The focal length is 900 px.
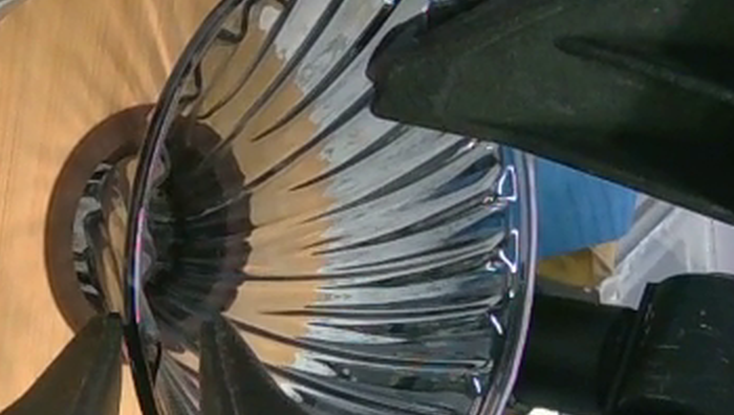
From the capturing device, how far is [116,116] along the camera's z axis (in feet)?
0.623

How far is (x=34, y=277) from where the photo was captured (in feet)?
0.574

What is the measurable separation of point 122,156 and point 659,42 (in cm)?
10.8

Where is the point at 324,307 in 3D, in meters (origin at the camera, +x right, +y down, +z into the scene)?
(-0.010, 0.022, 0.203)

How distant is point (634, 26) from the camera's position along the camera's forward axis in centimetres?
17.8

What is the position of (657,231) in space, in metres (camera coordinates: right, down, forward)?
(0.199, 0.017, 0.693)

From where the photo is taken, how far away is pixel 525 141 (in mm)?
189

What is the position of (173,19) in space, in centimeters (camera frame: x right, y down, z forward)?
(-4.4, -4.3, 20.1)

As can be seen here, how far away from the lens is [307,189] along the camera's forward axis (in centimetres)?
19.8

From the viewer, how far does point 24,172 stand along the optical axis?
6.77 inches

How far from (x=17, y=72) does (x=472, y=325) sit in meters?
0.109

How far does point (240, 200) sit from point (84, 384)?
95 millimetres

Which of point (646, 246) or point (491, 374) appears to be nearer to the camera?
point (491, 374)

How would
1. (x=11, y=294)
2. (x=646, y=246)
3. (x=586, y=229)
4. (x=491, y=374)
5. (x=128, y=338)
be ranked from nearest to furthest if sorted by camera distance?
(x=128, y=338), (x=11, y=294), (x=491, y=374), (x=586, y=229), (x=646, y=246)

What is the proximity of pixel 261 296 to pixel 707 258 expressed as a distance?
2.159ft

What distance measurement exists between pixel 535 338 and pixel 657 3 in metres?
0.336

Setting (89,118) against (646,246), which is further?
(646,246)

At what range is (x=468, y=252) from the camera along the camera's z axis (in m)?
0.203

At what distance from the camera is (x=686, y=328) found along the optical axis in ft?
1.466

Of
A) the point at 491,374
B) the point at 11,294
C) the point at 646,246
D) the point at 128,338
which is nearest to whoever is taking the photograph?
the point at 128,338

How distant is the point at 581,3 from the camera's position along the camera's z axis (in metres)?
0.174

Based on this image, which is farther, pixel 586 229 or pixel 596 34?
pixel 586 229
